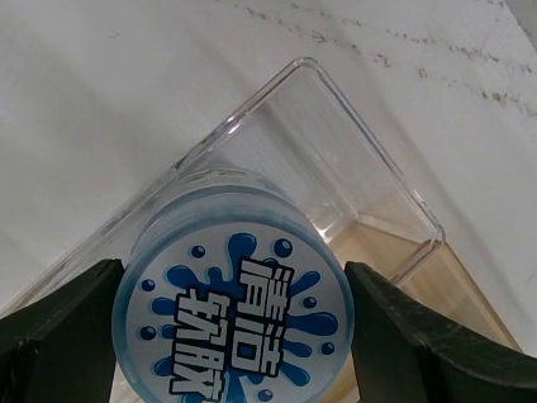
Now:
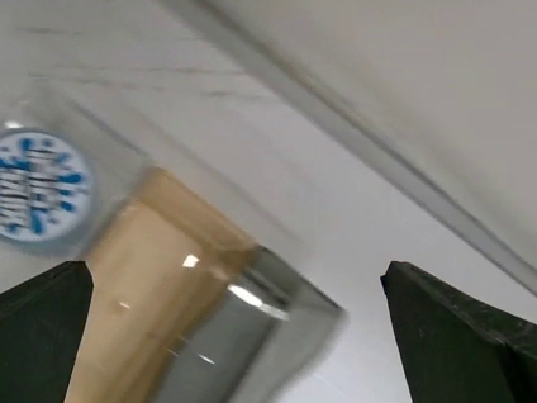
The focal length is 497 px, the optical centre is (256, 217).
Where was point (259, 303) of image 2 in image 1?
hidden
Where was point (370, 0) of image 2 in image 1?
out of view
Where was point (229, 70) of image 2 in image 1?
[524, 62]
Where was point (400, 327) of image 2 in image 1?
on the gripper
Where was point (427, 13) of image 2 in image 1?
out of view
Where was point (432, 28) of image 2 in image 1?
out of view
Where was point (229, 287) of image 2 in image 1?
hidden
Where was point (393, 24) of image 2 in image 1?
out of view
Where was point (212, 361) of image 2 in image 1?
out of view
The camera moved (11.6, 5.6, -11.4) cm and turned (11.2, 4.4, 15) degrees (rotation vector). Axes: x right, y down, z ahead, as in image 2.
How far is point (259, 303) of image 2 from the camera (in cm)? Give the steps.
Match in image 1: hidden, so can't triangulate
Estimated depth ≈ 37.1 cm
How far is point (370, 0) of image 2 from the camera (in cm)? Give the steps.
Match in image 1: out of view, so can't triangulate
Estimated depth ≈ 30.1 cm
